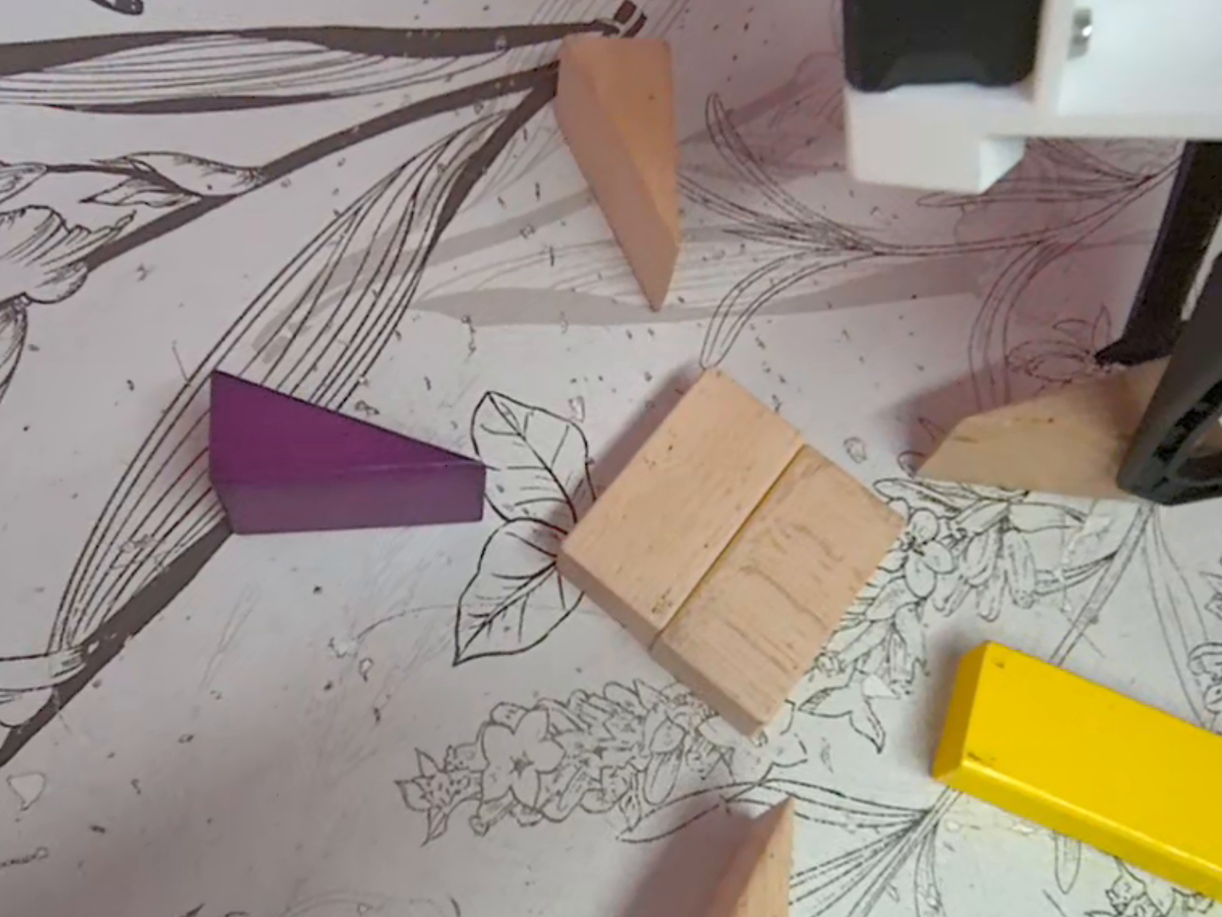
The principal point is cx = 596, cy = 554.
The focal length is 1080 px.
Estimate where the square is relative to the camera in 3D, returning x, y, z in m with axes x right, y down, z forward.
(0.045, 0.002, 0.247)
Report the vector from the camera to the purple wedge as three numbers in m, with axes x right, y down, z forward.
(-0.047, -0.019, 0.232)
